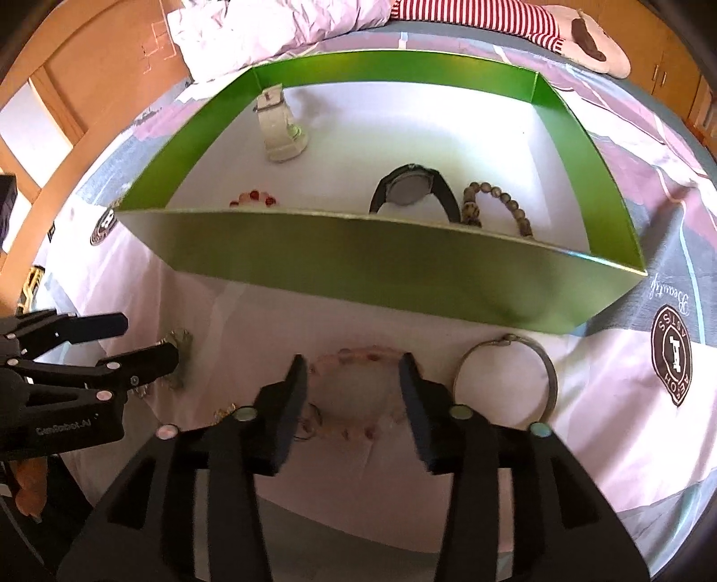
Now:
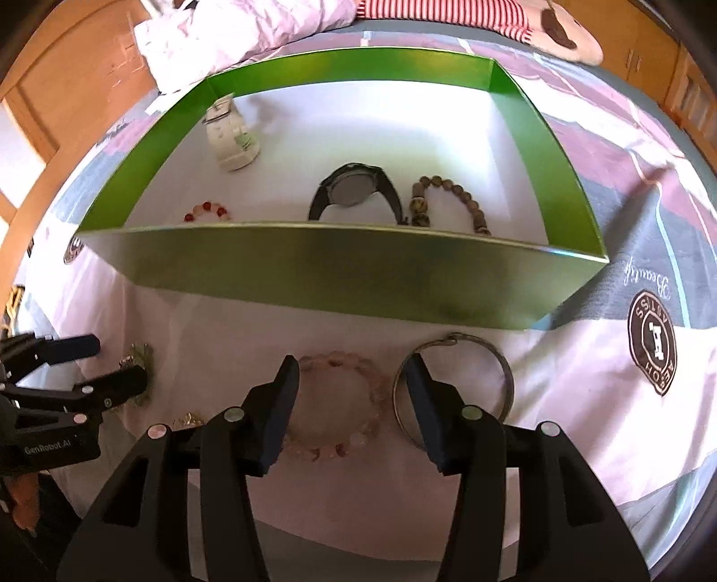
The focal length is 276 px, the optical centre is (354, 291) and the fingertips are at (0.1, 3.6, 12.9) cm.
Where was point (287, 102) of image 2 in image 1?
[332, 98]
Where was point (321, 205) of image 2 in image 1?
[379, 202]
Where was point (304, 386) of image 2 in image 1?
[340, 377]
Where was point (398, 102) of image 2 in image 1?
[441, 106]
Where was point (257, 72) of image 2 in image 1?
[303, 66]
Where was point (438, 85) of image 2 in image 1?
[479, 92]
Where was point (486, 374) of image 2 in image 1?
[531, 375]
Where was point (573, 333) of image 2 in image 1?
[605, 340]
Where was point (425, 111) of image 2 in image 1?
[468, 117]
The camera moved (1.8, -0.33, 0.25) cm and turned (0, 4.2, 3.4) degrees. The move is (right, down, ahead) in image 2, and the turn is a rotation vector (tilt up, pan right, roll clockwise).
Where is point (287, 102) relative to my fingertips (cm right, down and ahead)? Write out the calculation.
Match in image 1: (332, 98)
Lens distortion: too large to triangulate
Estimated depth: about 21.5 cm
Right of the camera: about -6.5 cm
Down from the camera: about -18.2 cm
Offset = (right, down, depth) - fingertips = (-6.5, -18.2, 21.5) - (0.1, 3.6, 12.9) = (-6.6, -21.8, 8.6) cm
If I closed now, would that point be between the fingertips? no
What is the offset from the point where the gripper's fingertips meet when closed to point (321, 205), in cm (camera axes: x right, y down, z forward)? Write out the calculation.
Match in image 1: (379, 202)
Lens distortion: small
Corrected for the turn = (379, 202) rotated by (0, -4.2, -3.4) degrees = (353, 202)
Parallax in x = 353 - 321 = 32 px
Pixels from centre = 353 - 354 = -1 px
Depth = (focal length * move right - pixels from centre * move ahead) / parallax = (276 * 1.8 - (-1) * 0.25) / 32 = (496.8 - (-0.25)) / 32 = 497.05 / 32 = 15.5 cm
Right of the camera: about -1.9 cm
Down from the camera: about -5.0 cm
Offset = (right, down, depth) - fingertips = (-1.9, -5.0, 15.5) - (0.1, 3.6, 12.9) = (-2.0, -8.6, 2.6) cm
If I closed now, would that point be between the fingertips? no
